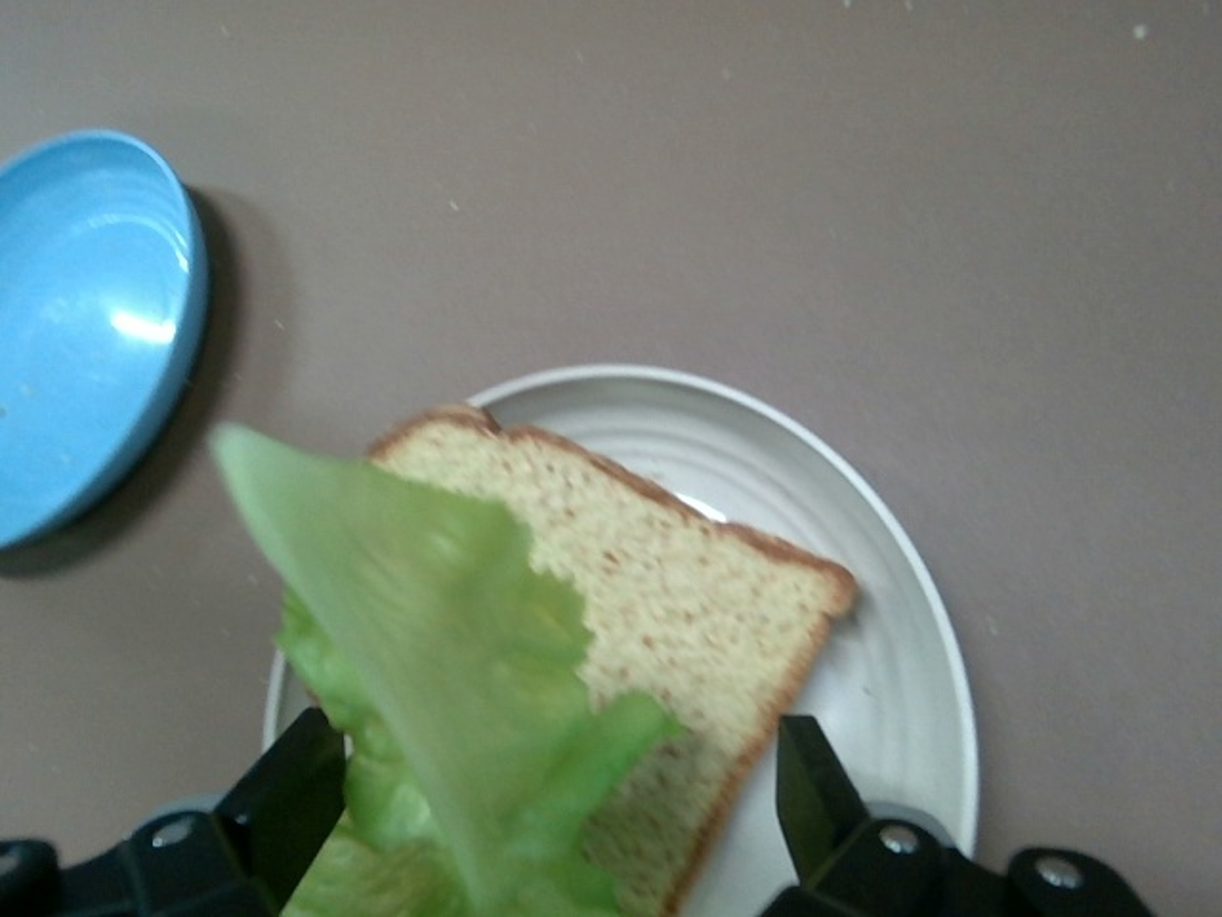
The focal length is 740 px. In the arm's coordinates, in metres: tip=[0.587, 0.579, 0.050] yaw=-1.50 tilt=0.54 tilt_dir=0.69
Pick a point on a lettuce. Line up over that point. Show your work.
Lettuce: pixel (440, 650)
Spot straight below the gripper: (567, 730)
Gap right in the picture ~ -0.004 m
Gap up in the picture ~ 0.015 m
Picture right, in the arm's axes = (cos(yaw), sin(yaw)) = (cos(-1.50), sin(-1.50)) = (0.071, -0.997)
Picture up, in the arm's axes = (-sin(yaw), cos(yaw)) = (0.997, 0.071)
Move = gap right * picture right + gap up * picture up = -0.004 * (0.071, -0.997) + 0.015 * (0.997, 0.071) = (0.015, 0.005) m
Goal = tip + move = (0.587, 0.579) + (0.015, 0.005) = (0.602, 0.584) m
Distance to move = sqrt(0.015**2 + 0.005**2) = 0.016 m
Lined up already (within 0.02 m)? 0.016 < 0.02, so yes
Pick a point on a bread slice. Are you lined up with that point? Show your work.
Bread slice: pixel (711, 612)
Spot straight below the gripper: (567, 730)
Gap right in the picture ~ 0.028 m
Gap up in the picture ~ 0.028 m
Picture right, in the arm's axes = (cos(yaw), sin(yaw)) = (cos(-1.50), sin(-1.50)) = (0.071, -0.997)
Picture up, in the arm's axes = (-sin(yaw), cos(yaw)) = (0.997, 0.071)
Move = gap right * picture right + gap up * picture up = 0.028 * (0.071, -0.997) + 0.028 * (0.997, 0.071) = (0.030, -0.026) m
Goal = tip + move = (0.587, 0.579) + (0.030, -0.026) = (0.617, 0.553) m
Distance to move = sqrt(0.030**2 + (-0.026)**2) = 0.040 m
Lined up (within 0.02 m)? 0.040 >= 0.02, so no
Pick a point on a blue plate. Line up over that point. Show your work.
Blue plate: pixel (104, 262)
Spot straight below the gripper: (567, 730)
Gap right in the picture ~ -0.256 m
Gap up in the picture ~ 0.207 m
Picture right, in the arm's axes = (cos(yaw), sin(yaw)) = (cos(-1.50), sin(-1.50)) = (0.071, -0.997)
Picture up, in the arm's axes = (-sin(yaw), cos(yaw)) = (0.997, 0.071)
Move = gap right * picture right + gap up * picture up = -0.256 * (0.071, -0.997) + 0.207 * (0.997, 0.071) = (0.188, 0.270) m
Goal = tip + move = (0.587, 0.579) + (0.188, 0.270) = (0.775, 0.849) m
Distance to move = sqrt(0.188**2 + 0.270**2) = 0.329 m
Lined up already (within 0.02 m)? 0.329 >= 0.02, so no
